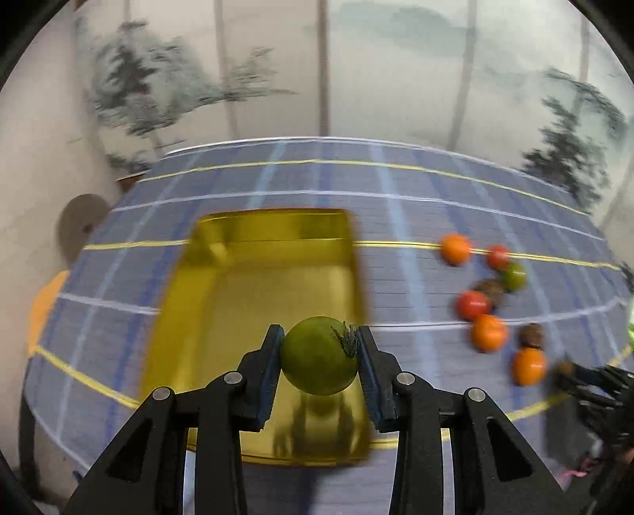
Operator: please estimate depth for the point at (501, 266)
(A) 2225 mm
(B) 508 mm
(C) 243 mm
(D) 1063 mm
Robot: C
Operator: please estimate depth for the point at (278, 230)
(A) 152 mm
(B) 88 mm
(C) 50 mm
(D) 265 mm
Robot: D
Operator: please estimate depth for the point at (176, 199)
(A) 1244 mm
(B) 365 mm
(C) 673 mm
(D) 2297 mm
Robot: B
